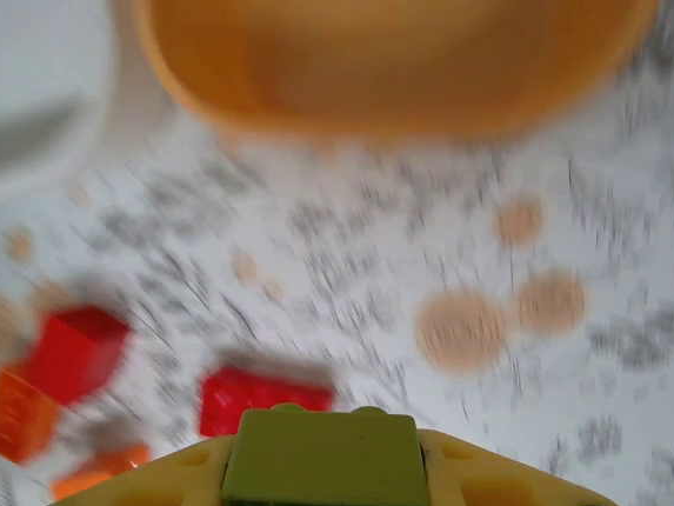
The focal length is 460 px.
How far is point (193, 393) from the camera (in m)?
0.24
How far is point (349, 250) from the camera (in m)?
0.22
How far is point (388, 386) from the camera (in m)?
0.22
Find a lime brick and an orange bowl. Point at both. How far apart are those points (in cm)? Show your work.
Lime brick: at (324, 465), depth ≈ 7.3 cm
Orange bowl: at (395, 59), depth ≈ 20.0 cm
Gap in the image plane ≈ 13.1 cm
Depth gap = 20.0 - 7.3 = 12.7 cm
Straight-line distance = sqrt(gap in the image plane^2 + depth gap^2) = sqrt(13.1^2 + 12.7^2) = 18.2 cm
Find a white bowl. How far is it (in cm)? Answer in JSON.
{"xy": [7, 82], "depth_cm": 24.3}
